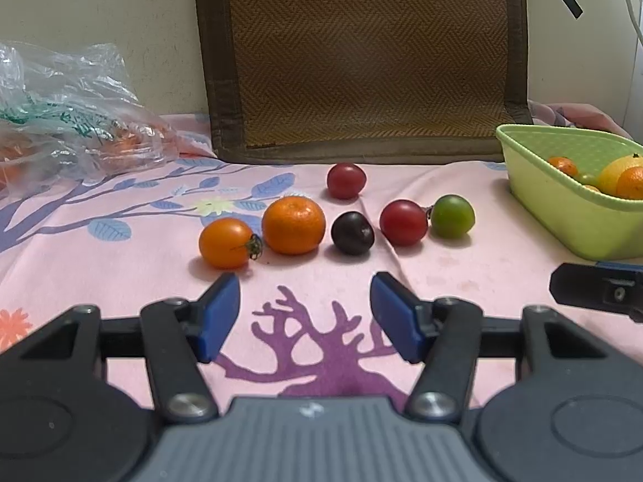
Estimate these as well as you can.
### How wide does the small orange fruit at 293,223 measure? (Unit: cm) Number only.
3.8

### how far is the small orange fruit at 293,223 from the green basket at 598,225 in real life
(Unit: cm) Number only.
19.7

